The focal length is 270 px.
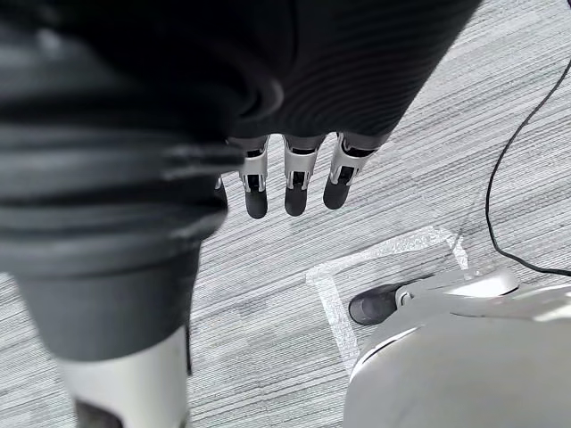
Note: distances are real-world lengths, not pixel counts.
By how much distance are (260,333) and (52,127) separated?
60.4 cm

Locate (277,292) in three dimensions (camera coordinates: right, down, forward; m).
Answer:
(0.001, 0.148, 0.588)

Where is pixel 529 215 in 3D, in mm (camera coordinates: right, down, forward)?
(465, -18, 496)

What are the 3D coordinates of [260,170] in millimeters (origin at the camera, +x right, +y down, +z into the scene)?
(-9, -30, 148)

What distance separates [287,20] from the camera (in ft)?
0.138

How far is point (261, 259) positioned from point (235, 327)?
0.163 metres

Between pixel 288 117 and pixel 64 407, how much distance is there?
97.6 centimetres

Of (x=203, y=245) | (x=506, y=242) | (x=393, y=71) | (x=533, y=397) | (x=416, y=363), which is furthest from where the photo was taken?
(x=203, y=245)

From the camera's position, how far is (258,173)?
149 millimetres

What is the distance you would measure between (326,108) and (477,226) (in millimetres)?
576

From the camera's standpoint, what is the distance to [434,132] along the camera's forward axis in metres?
0.551

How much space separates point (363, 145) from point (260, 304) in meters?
0.530

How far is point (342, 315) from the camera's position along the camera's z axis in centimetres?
54.9

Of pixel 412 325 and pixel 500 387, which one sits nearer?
pixel 500 387

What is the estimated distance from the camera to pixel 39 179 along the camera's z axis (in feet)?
0.136

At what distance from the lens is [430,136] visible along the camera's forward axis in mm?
552

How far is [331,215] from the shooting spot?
0.579 m

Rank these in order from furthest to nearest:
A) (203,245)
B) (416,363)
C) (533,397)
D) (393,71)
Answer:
(203,245) > (416,363) > (533,397) > (393,71)

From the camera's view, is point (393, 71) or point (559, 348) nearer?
point (393, 71)

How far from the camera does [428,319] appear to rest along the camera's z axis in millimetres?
207

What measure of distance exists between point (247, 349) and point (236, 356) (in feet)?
0.098

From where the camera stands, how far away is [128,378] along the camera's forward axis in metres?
0.056
